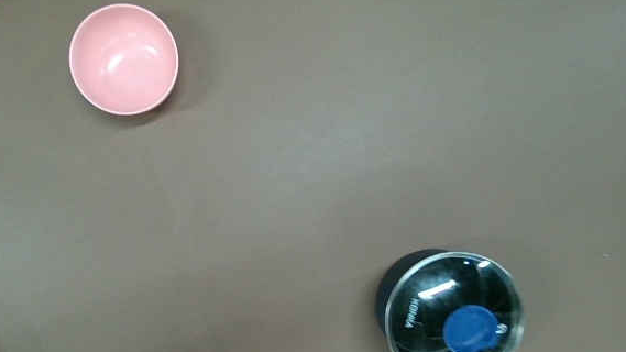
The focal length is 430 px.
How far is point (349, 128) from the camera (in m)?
0.586
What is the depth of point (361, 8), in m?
0.570
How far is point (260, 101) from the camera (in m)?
0.583
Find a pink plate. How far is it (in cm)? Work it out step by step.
Location: (124, 58)
Edge pixels: (123, 4), (123, 114)
Size in pixels = 114 - 4 = 110 px
Real size ≈ 13.6 cm
Distance = focal length * real size / size in pixels = 430 * 13.6 / 110 = 53.2 cm
